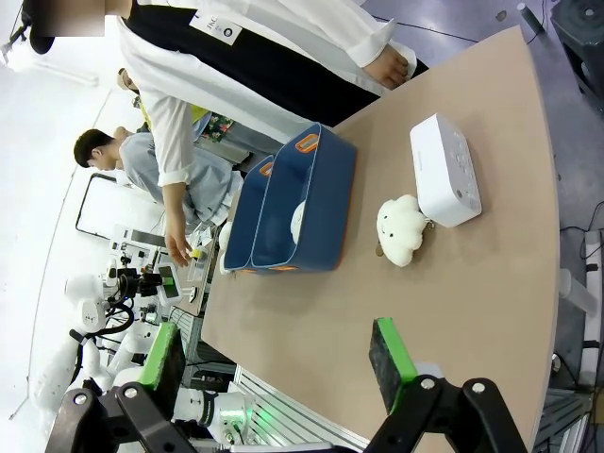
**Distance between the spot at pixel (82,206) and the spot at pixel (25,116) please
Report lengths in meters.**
approx. 1.86m

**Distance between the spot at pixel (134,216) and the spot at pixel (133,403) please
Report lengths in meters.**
approx. 5.47m

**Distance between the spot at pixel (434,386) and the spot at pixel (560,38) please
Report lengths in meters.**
approx. 1.17m

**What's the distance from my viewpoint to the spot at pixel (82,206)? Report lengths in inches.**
approx. 174in

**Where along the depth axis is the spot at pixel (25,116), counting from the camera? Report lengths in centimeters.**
approx. 389cm

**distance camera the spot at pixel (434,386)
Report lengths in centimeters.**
approx. 10cm

